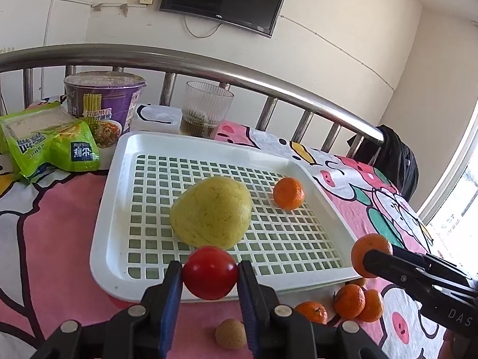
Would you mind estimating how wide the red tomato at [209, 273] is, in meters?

Roughly 0.028 meters.

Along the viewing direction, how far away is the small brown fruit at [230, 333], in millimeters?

156 millimeters.

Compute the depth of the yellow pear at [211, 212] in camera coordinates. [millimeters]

About 180 millimeters from the camera.

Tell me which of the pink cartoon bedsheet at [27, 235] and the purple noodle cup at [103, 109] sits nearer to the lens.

The pink cartoon bedsheet, it seems.

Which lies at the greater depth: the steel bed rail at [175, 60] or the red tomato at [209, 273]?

The steel bed rail is deeper.

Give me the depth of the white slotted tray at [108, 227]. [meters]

The camera is 0.178 meters from the white slotted tray at [108, 227].

